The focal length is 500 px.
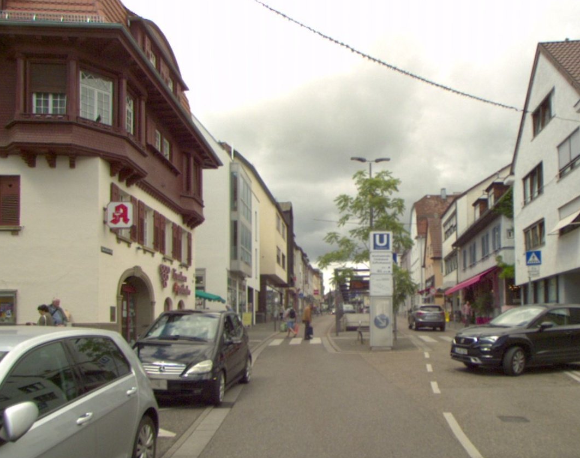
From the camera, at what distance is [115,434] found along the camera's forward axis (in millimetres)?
3793

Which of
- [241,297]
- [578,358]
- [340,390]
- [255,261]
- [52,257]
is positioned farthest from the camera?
[255,261]

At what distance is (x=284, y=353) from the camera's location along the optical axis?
17.4m

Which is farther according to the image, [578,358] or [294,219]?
[294,219]

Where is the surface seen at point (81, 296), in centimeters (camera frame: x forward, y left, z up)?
(1490, 597, -201)

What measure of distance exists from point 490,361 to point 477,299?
73.8 ft

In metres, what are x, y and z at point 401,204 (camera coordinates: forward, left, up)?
(19.83, -4.48, 0.93)

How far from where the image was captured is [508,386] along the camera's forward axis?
9.58 m

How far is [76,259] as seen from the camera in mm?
15118

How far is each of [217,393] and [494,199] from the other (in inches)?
1189

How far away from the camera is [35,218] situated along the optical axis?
15.3 meters

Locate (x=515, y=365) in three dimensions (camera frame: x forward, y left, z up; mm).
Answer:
(10039, -4916, -2896)

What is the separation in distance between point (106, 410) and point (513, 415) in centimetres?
594

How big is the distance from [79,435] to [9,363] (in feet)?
2.13

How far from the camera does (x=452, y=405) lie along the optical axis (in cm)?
772

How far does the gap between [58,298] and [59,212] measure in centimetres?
248

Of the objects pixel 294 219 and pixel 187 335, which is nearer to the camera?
pixel 187 335

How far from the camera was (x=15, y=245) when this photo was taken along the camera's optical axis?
15.2m

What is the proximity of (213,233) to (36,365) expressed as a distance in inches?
1086

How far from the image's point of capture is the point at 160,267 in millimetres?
19748

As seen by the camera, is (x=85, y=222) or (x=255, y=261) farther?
(x=255, y=261)

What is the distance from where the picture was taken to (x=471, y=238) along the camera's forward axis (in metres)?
37.6

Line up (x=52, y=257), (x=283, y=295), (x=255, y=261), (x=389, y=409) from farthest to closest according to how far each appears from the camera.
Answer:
1. (x=283, y=295)
2. (x=255, y=261)
3. (x=52, y=257)
4. (x=389, y=409)
